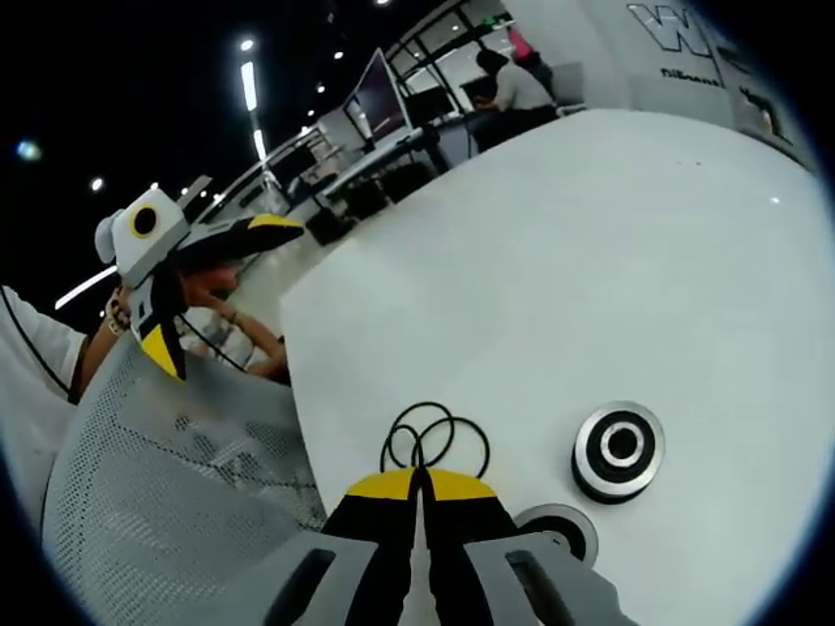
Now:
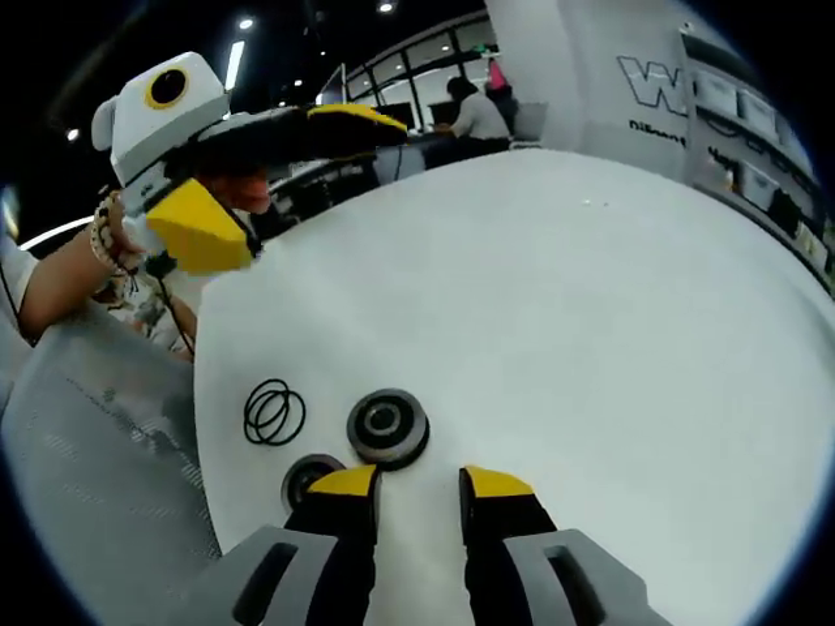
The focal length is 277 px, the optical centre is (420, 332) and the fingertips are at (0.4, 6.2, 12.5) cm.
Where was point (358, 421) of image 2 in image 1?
[590, 450]
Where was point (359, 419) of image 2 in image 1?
[591, 446]
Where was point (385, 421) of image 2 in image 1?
[626, 447]
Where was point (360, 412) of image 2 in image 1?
[592, 437]
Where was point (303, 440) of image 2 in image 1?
[495, 482]
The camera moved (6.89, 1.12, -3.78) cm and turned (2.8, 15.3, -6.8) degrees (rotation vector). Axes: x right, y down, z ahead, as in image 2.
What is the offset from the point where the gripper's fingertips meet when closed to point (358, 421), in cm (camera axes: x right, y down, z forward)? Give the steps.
Match in image 1: (590, 450)
Lens distortion: too large to triangulate
Depth ≈ 13.5 cm
Right of the camera ≈ -3.2 cm
Down from the camera ≈ 4.6 cm
From the fingertips = (right, down, depth) - fingertips = (-3.2, 4.6, 13.5) - (0.4, 6.2, 12.5) = (-3.6, -1.6, 1.0) cm
Between the fingers? maybe
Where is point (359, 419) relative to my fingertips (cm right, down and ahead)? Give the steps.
Match in image 1: (591, 446)
Lens distortion: too large to triangulate
Depth ≈ 13.6 cm
Right of the camera ≈ -3.2 cm
Down from the camera ≈ 4.5 cm
From the fingertips = (right, down, depth) - fingertips = (-3.2, 4.5, 13.6) - (0.4, 6.2, 12.5) = (-3.6, -1.7, 1.1) cm
Between the fingers? maybe
